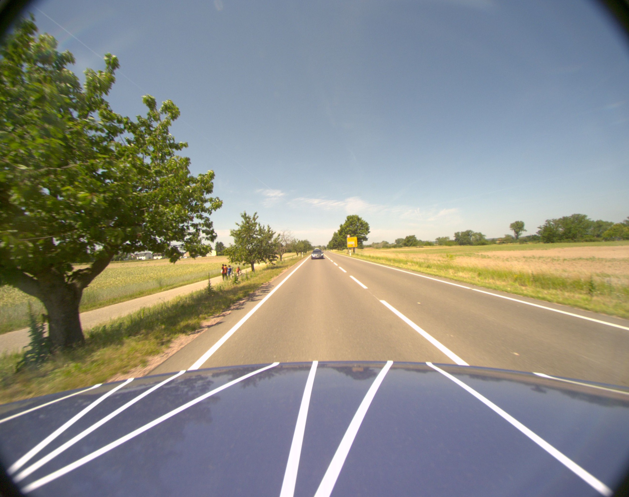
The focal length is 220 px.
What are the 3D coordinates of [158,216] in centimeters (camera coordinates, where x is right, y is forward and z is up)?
(-339, 476, 74)

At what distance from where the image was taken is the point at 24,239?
3.76 metres

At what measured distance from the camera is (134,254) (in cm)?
520

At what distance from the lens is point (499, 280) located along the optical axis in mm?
9784

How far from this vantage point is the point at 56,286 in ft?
16.5

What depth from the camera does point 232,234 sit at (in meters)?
19.5

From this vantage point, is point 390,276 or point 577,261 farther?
point 577,261

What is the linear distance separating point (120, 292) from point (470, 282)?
1990 centimetres

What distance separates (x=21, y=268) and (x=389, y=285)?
32.6 feet

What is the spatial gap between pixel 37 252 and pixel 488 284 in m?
13.5

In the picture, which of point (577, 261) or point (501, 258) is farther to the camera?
point (501, 258)

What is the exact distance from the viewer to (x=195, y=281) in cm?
2099

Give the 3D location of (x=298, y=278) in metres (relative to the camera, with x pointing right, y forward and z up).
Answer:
(-0.98, 12.46, -1.57)

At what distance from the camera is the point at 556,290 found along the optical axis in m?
7.40

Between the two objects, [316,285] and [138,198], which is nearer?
[138,198]

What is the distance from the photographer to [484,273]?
11.3m

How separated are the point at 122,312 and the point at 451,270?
17991mm

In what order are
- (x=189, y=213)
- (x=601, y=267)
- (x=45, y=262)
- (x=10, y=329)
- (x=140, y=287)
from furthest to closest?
(x=601, y=267)
(x=140, y=287)
(x=10, y=329)
(x=189, y=213)
(x=45, y=262)

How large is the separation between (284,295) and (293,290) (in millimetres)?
999

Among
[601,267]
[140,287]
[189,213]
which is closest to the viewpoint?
[189,213]

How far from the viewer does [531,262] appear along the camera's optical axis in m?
22.9

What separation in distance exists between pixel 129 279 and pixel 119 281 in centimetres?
182

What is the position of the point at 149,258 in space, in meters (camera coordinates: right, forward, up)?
(-4.38, 5.81, -0.21)
